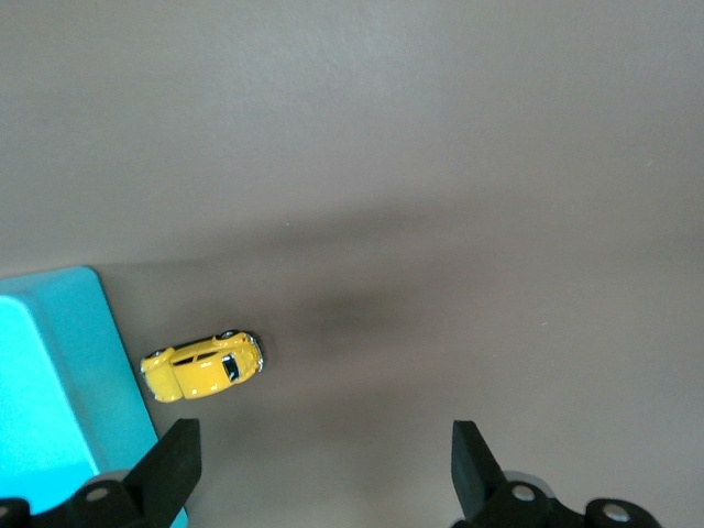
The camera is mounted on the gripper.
Query: What is the depth value of the car?
Result: 37.6 centimetres
Query: Jaw opening for the car?
Result: 4.9 centimetres
Query: Looking at this picture, how long is the car?
Result: 10.9 centimetres
